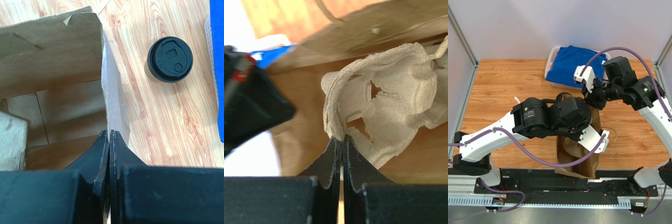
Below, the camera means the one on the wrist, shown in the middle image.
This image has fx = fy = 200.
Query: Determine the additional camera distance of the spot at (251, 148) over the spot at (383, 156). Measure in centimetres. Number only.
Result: 55.0
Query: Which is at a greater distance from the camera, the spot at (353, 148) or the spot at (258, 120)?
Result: spot at (258, 120)
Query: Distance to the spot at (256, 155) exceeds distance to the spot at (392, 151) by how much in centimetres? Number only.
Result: 55.6
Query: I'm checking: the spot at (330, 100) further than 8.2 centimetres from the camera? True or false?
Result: true
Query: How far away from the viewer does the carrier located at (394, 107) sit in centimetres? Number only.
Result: 16.6
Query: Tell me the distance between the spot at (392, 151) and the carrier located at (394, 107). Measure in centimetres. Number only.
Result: 3.6
